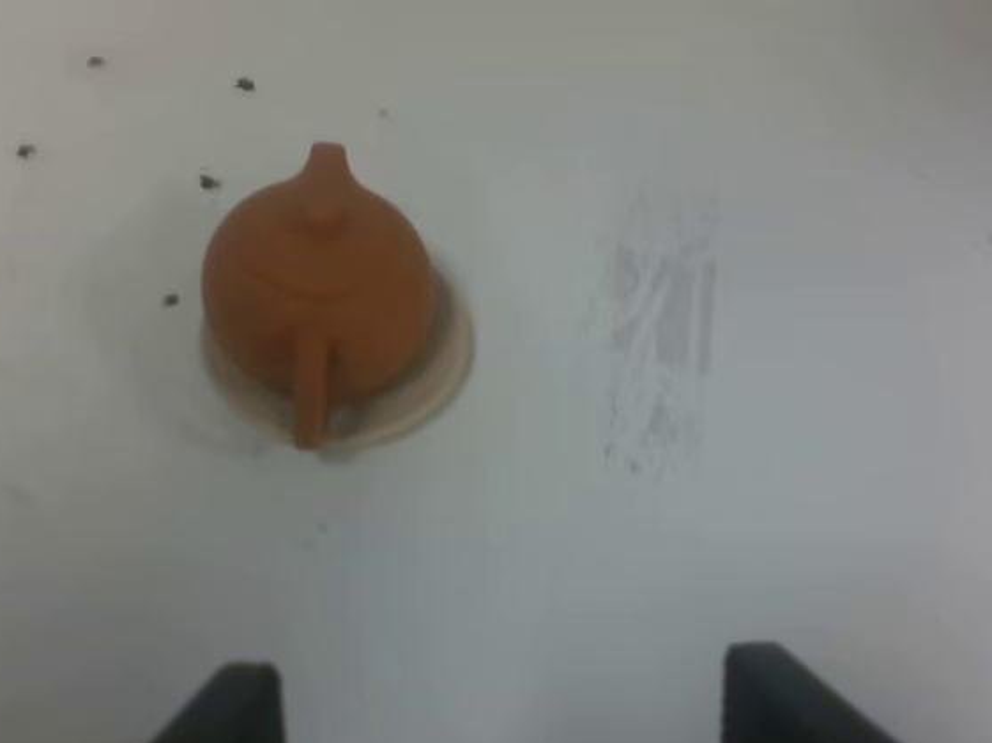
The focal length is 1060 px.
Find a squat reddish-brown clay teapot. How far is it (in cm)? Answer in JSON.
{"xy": [319, 283], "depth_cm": 38.0}
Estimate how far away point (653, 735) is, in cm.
35.4
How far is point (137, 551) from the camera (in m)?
0.39
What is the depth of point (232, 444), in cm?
41.3
